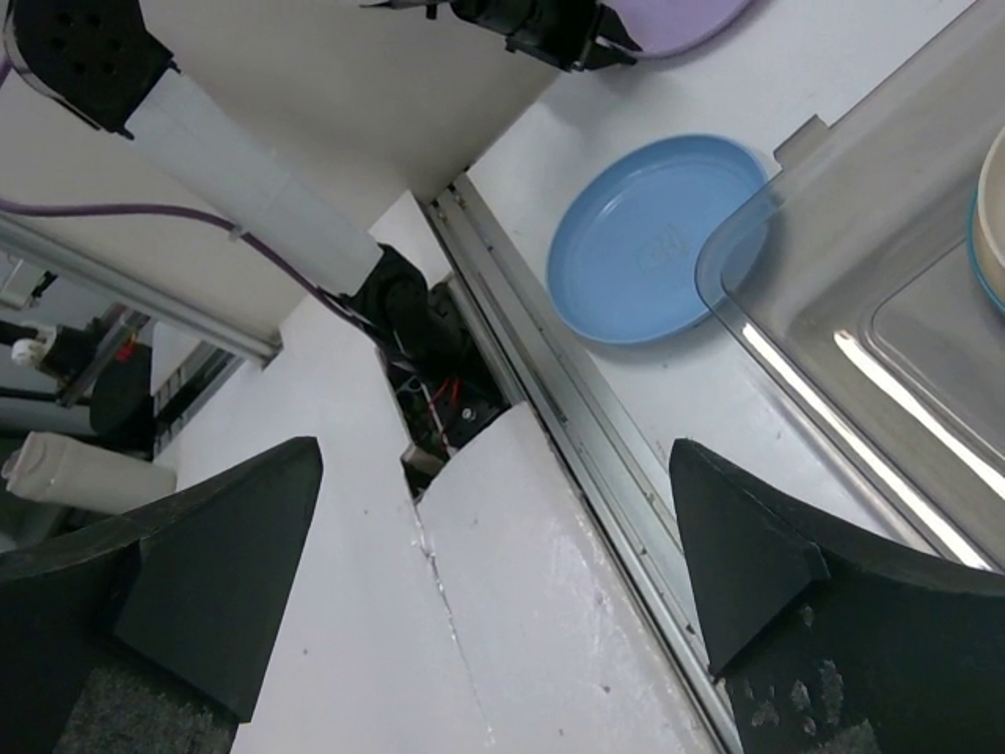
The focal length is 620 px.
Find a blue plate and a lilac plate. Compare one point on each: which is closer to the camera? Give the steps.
Blue plate: pixel (633, 234), depth ≈ 54.3 cm
Lilac plate: pixel (668, 27), depth ≈ 62.8 cm
Depths: 54.3 < 62.8
Closer to the camera: blue plate
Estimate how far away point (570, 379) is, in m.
0.534
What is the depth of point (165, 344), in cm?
113.9
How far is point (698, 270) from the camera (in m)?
0.385
